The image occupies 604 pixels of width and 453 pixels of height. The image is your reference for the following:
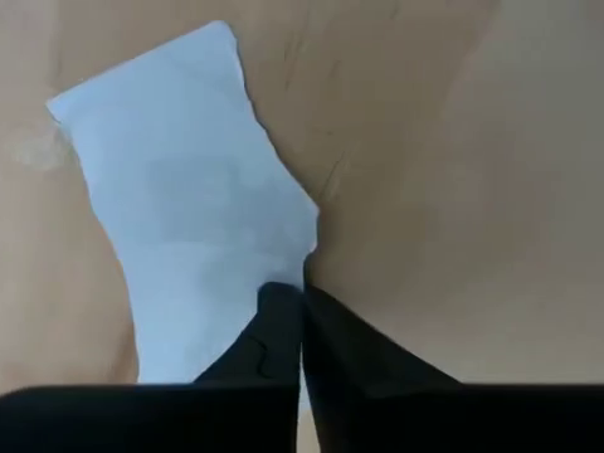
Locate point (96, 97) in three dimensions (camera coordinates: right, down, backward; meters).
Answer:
(-0.049, -0.031, -0.093)

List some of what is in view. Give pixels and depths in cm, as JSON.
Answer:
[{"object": "pale paper scrap", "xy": [190, 189], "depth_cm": 9.7}]

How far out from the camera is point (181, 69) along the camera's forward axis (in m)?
0.09

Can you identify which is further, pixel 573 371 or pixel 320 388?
pixel 573 371

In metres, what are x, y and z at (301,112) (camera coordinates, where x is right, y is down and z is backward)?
(0.000, -0.025, -0.092)

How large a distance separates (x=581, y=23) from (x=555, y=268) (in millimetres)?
51

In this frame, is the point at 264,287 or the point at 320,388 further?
the point at 264,287

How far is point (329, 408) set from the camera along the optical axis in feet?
0.25

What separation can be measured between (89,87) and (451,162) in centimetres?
8.5

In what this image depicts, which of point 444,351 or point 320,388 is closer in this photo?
point 320,388

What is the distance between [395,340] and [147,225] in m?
0.07

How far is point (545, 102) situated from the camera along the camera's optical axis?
0.09 m

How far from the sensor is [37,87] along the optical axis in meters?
0.09

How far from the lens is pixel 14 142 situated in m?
0.10

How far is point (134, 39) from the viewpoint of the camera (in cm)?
8.9

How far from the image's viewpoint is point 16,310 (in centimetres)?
11.5

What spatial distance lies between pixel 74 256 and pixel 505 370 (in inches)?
4.66

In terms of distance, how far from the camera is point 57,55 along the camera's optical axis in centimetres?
9.2
